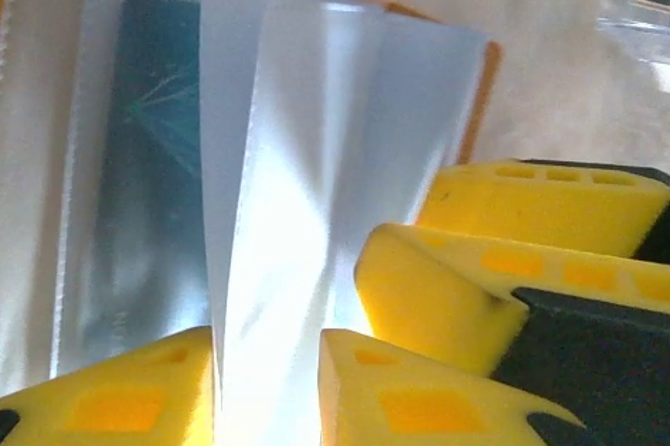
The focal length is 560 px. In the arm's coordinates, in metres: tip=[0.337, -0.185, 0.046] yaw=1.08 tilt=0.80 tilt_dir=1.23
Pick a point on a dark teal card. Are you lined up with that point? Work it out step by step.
Dark teal card: at (155, 160)
Where the gripper would land, going straight down: (169, 286)
Gap right in the picture ≈ 0.000 m
Gap up in the picture ≈ 0.028 m
Picture right, in the arm's axes = (cos(yaw), sin(yaw)) = (cos(1.08), sin(1.08)) = (0.471, 0.882)
Picture up, in the arm's axes = (-sin(yaw), cos(yaw)) = (-0.882, 0.471)
Move = gap right × picture right + gap up × picture up = 0.000 × (0.471, 0.882) + 0.028 × (-0.882, 0.471) = (-0.025, 0.013) m
Target = tip + move = (0.337, -0.185) + (-0.025, 0.013) = (0.312, -0.172) m
Length of the move = √((-0.025)² + 0.013²) = 0.028 m
Lined up (within 0.02 m)? 0.028 ≥ 0.02, so no
